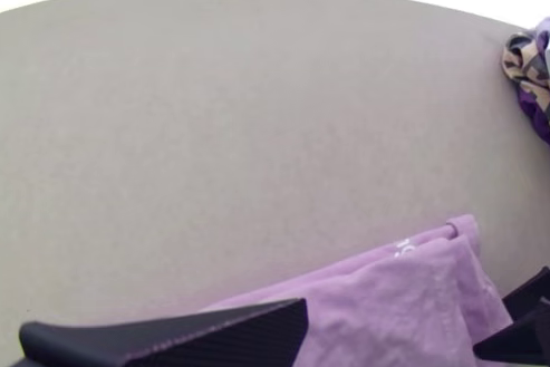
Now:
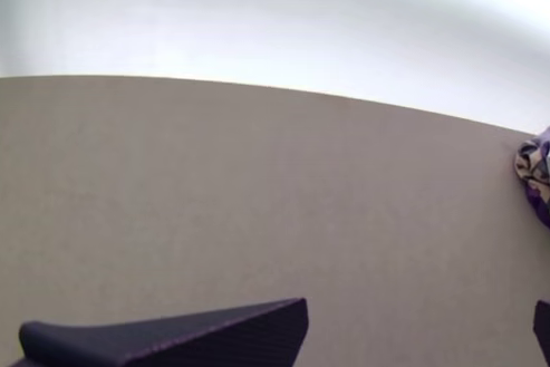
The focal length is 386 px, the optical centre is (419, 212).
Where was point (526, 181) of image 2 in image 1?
[517, 82]
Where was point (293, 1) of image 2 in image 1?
out of view
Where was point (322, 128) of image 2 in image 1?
[229, 24]
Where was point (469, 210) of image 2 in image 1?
[440, 120]
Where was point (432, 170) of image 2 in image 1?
[387, 67]
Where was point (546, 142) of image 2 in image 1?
[543, 32]
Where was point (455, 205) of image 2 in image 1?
[420, 114]
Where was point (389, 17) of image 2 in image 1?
out of view
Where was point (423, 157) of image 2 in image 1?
[374, 52]
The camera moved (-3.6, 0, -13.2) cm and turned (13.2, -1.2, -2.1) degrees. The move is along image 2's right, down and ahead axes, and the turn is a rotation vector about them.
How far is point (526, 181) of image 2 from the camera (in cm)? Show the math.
Same point in image 1: (517, 82)
Lens distortion: too large to triangulate
Depth ≈ 59.7 cm
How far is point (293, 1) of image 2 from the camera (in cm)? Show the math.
Same point in image 1: out of view, so can't triangulate
Depth ≈ 38.7 cm
